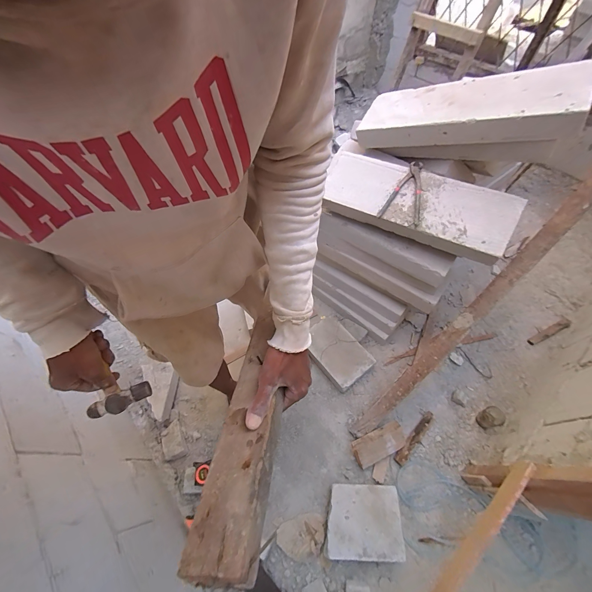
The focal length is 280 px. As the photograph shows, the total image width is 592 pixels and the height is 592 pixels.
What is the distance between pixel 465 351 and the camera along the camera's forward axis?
131.8 cm

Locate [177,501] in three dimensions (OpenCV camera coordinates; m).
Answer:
(-0.423, 0.738, 0.995)

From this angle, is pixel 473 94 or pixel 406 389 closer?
pixel 473 94

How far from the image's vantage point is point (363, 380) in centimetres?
124.7

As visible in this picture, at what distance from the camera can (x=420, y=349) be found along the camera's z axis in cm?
129.8

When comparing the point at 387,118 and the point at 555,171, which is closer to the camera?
the point at 387,118

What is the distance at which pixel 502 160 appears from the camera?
88.2 centimetres

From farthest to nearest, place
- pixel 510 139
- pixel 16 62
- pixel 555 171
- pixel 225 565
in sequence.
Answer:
1. pixel 555 171
2. pixel 510 139
3. pixel 225 565
4. pixel 16 62

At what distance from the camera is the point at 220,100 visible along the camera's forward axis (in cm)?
20.7

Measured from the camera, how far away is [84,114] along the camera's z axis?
0.168m

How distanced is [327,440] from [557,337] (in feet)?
3.922

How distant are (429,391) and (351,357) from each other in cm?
38.2

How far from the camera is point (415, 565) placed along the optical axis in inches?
36.51

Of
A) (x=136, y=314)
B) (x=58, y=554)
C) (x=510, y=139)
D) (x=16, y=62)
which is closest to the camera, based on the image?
(x=16, y=62)

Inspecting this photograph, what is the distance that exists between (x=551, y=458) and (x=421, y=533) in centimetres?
51.6

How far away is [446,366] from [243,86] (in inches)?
54.34

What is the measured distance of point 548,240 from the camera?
876 mm

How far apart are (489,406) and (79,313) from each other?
56.48 inches

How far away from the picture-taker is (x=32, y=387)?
754mm

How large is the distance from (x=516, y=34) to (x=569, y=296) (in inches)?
68.72

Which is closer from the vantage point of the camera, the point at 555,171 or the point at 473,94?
the point at 473,94

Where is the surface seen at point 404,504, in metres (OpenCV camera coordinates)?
(0.395, 0.760, 1.013)

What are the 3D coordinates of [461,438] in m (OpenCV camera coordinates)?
(0.660, 0.565, 1.104)
